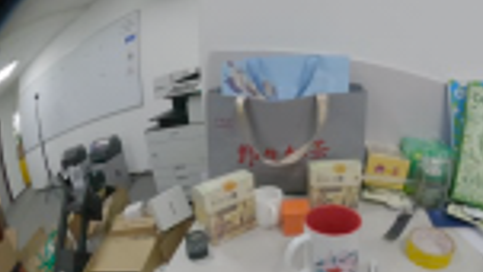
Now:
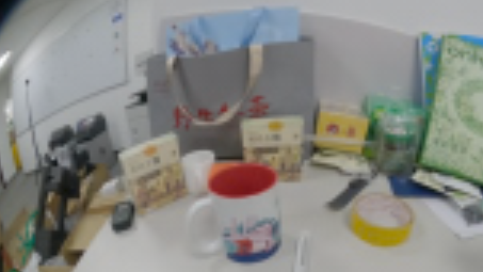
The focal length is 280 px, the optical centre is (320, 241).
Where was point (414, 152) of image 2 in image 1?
[446, 188]
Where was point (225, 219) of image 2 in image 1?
[321, 251]
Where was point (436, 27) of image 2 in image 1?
[462, 74]
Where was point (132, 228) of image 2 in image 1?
[209, 257]
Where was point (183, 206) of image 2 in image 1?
[257, 238]
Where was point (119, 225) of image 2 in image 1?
[196, 254]
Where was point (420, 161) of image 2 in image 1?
[452, 196]
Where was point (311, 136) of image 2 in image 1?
[362, 175]
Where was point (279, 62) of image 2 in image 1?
[338, 111]
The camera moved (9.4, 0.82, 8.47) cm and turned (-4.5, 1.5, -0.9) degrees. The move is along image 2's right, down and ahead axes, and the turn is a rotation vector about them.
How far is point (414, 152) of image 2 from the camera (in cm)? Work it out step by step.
In image 1: (446, 188)
Lens distortion: too large to triangulate
Depth by eye: about 47.6 cm
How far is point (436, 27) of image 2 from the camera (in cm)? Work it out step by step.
In image 1: (462, 74)
Lens distortion: too large to triangulate
Depth by eye: about 42.4 cm
